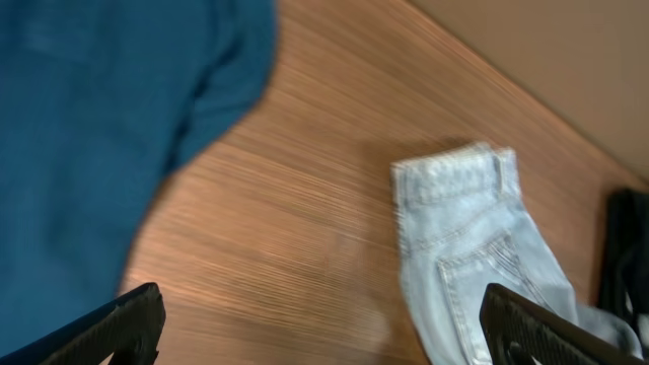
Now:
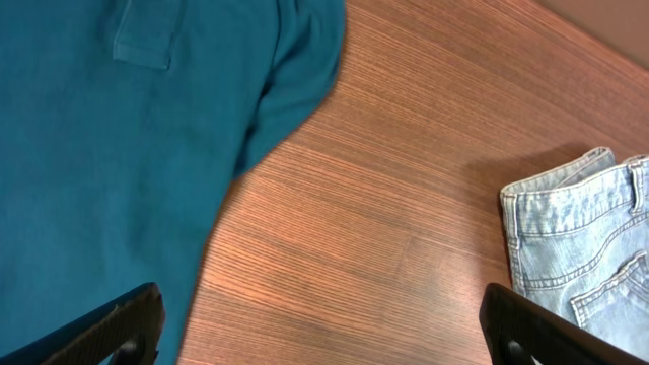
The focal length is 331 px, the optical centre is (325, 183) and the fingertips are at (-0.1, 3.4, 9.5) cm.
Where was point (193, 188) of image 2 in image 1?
[119, 186]
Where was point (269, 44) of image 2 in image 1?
[202, 47]
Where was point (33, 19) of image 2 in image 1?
out of view
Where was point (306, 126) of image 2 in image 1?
[238, 128]
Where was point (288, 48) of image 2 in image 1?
[223, 52]
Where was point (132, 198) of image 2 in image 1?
[49, 197]
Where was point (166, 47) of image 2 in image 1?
[91, 41]
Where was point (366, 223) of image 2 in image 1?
[296, 222]
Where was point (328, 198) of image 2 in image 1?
[259, 197]
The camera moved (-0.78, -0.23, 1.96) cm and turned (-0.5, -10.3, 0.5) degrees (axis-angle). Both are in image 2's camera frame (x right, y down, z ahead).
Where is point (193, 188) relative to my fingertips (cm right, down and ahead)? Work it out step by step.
Same point in image 1: (119, 186)
Lens distortion: small
Without the rotation = (119, 186) rotated by (0.5, 10.3, -0.5) degrees = (194, 184)
Parallax in y = 184 - 188 = -4 px, too small to triangulate
Estimated depth: about 23.7 cm
Right of the camera = (x - centre x) * depth / focal length = (193 - 325) * 23.7 / 331 = -9.5 cm
Down from the camera = (y - centre y) * depth / focal length = (188 - 183) * 23.7 / 331 = 0.4 cm
From the fingertips = (right, down, depth) - fingertips = (-9.5, 0.4, 23.7) - (-0.1, 3.4, 9.5) = (-9.4, -3.0, 14.2) cm
Is that point where the fingertips would close? no
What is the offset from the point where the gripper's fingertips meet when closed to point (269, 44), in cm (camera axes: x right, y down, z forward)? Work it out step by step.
Same point in image 1: (202, 47)
Lens distortion: small
Without the rotation = (202, 47) rotated by (0.5, 10.3, -0.5) degrees = (265, 51)
Parallax in y = 51 - 44 = 7 px, too small to triangulate
Estimated depth: about 25.5 cm
Right of the camera = (x - centre x) * depth / focal length = (269 - 325) * 25.5 / 331 = -4.3 cm
Down from the camera = (y - centre y) * depth / focal length = (44 - 183) * 25.5 / 331 = -10.7 cm
From the fingertips = (right, down, depth) - fingertips = (-4.3, -10.7, 25.5) - (-0.1, 3.4, 9.5) = (-4.2, -14.1, 16.0) cm
Is that point where the fingertips would close? no
